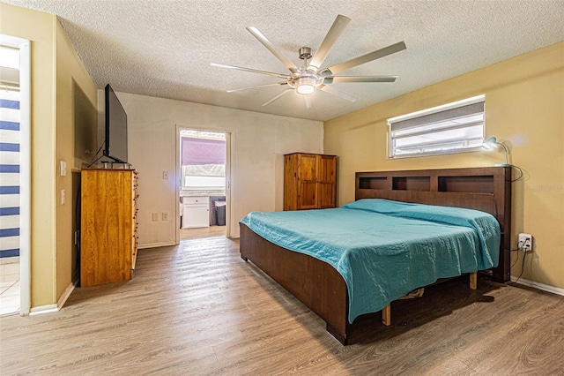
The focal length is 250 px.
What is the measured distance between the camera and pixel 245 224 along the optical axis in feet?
10.9

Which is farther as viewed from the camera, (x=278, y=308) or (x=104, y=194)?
(x=104, y=194)

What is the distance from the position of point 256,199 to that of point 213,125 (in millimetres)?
1591

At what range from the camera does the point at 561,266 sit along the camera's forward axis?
2379mm

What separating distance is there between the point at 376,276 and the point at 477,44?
253 cm

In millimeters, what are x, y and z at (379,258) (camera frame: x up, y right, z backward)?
(-478, 664, -1685)

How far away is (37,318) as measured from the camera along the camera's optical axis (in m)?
1.90

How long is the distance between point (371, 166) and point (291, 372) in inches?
145

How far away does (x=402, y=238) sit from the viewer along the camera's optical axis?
191 cm

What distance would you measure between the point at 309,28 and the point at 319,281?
7.00 ft

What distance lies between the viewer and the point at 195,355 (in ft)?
5.00

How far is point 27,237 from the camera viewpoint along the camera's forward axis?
1924 millimetres

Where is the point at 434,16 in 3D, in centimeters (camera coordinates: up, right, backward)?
(142, 126, -204)

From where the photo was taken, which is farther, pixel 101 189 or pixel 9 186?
pixel 9 186

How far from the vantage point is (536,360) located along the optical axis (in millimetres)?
1490

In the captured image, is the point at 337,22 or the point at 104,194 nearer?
the point at 337,22

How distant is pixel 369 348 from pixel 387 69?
2.91 metres

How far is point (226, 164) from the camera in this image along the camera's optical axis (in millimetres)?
4660

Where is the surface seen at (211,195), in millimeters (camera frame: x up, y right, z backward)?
(-181, -1717, -5977)

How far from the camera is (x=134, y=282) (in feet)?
8.46

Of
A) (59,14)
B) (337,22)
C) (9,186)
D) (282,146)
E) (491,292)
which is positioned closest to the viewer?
(337,22)

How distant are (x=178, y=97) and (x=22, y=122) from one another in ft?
7.78

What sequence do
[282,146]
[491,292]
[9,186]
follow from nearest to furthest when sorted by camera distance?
[491,292] < [9,186] < [282,146]
